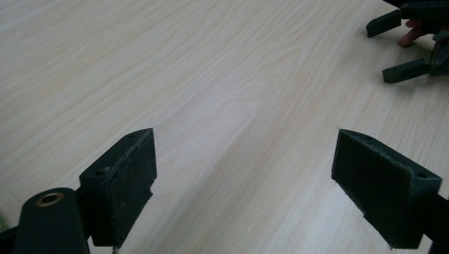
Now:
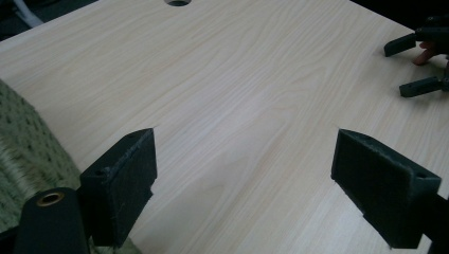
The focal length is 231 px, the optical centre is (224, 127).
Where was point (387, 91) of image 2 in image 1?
[368, 76]
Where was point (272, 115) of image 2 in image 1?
[236, 107]
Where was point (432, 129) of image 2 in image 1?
[418, 118]
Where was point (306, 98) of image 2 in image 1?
[277, 86]
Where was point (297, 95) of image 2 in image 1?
[266, 83]
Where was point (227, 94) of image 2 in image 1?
[183, 83]
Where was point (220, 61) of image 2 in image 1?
[177, 44]
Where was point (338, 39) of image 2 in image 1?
[316, 18]
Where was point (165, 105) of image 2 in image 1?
[106, 97]
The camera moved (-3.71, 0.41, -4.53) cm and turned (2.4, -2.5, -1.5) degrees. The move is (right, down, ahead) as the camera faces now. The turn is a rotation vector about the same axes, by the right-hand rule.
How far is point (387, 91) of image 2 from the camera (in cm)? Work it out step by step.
Same point in image 1: (368, 76)
Lens distortion: small
With the camera's turn undone = (368, 76) rotated by (-2.4, 2.5, 1.5) degrees = (382, 89)
Parallax in x = 382 - 387 = -5 px, too small to triangulate
Depth ≈ 33.4 cm
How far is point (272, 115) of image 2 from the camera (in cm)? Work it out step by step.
Same point in image 1: (236, 107)
Lens distortion: small
With the camera's turn undone = (236, 107) rotated by (-2.4, 2.5, 1.5) degrees = (246, 117)
Parallax in x = 246 - 272 = -26 px
Pixels from centre = 246 - 224 = 22 px
Depth = (focal length × move right - pixels from centre × move ahead) / parallax = (231 × (-3.71) - 22 × (-4.53)) / (-26) = (-857.01 - (-99.66)) / (-26) = -757.35 / (-26) = 29.1 cm
